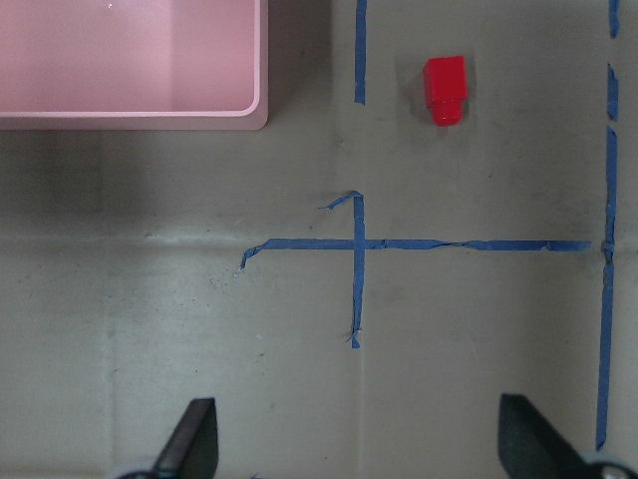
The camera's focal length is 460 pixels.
The lateral move that lines the hand up with the red block seen at (x=444, y=74) is 4 inches right.
Projected onto the approach axis, the distance from the fingertips to the red block seen at (x=444, y=74) comes to 10 inches.
